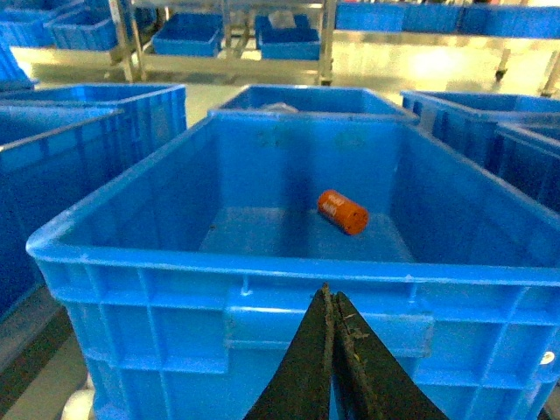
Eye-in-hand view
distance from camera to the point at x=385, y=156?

approx. 0.559 m

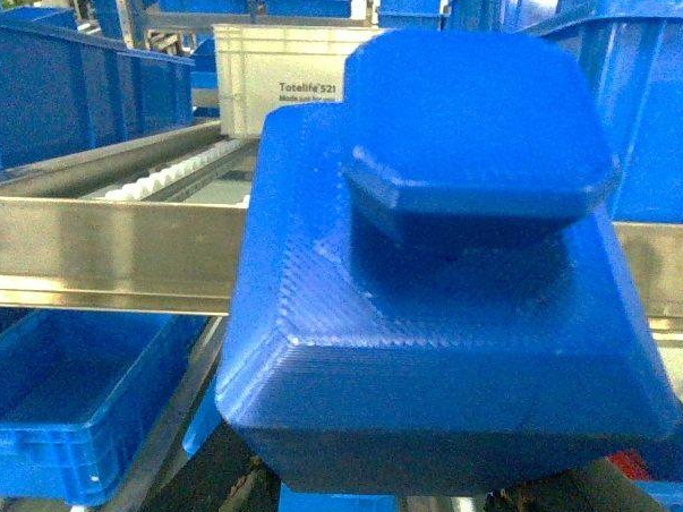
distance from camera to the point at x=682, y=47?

approx. 0.325 m

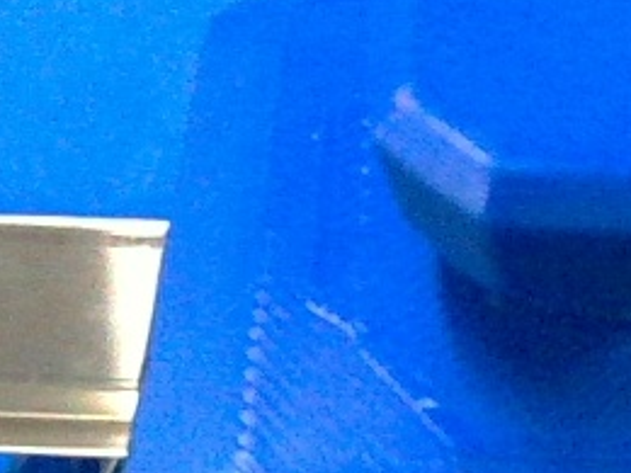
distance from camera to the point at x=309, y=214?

approx. 0.063 m

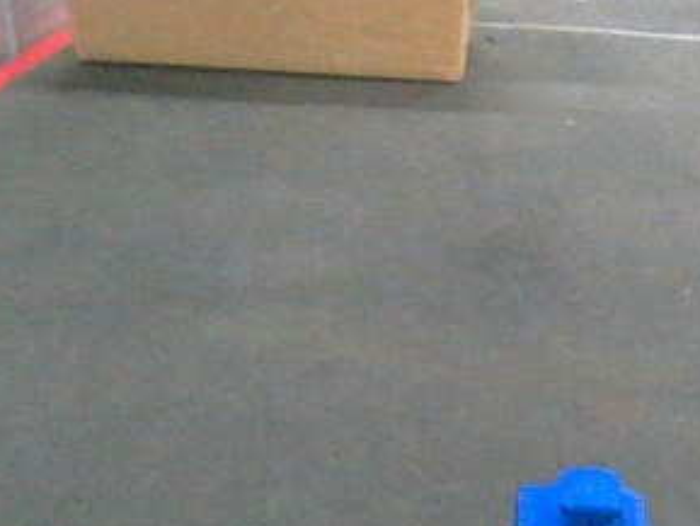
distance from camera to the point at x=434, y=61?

approx. 1.147 m

